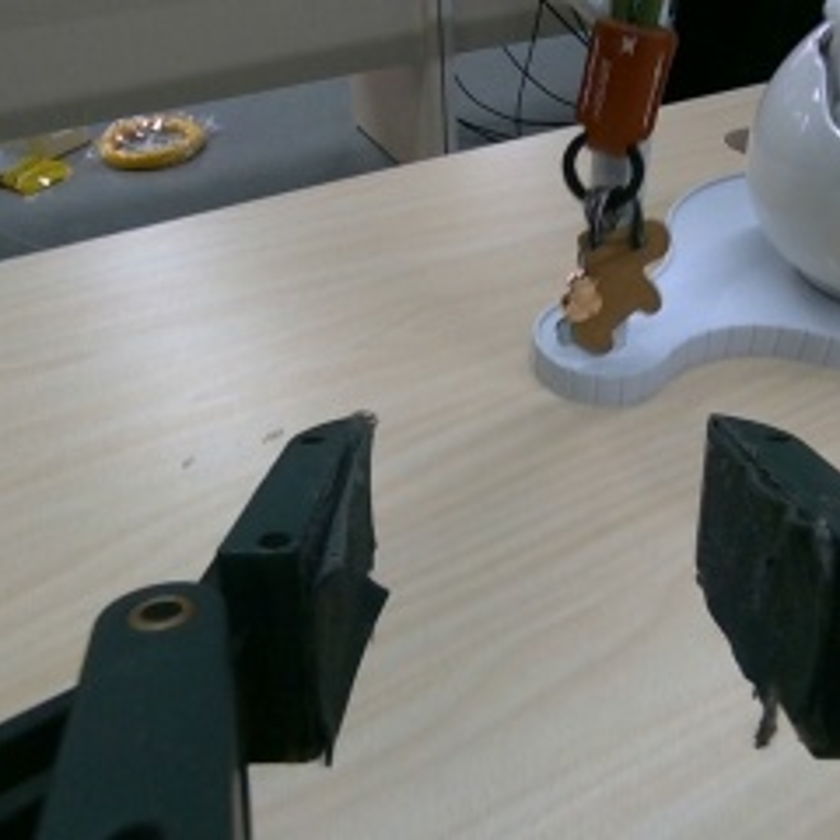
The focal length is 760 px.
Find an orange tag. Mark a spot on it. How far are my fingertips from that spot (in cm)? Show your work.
Where the fingertips would meet: at (548, 463), depth ≈ 11.2 cm
Orange tag: at (631, 50), depth ≈ 22.9 cm
Ahead = object depth - fingertip depth = 22.9 - 11.2 = 11.7 cm
Right of the fingertips ≈ 3.7 cm
Down from the fingertips ≈ -11.8 cm
Distance = √(ahead² + right² + down²) = √(11.7² + 3.7² + (-11.8)²) = 17.0 cm
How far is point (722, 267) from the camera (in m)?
0.35
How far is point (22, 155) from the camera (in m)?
2.02
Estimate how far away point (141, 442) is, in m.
0.29
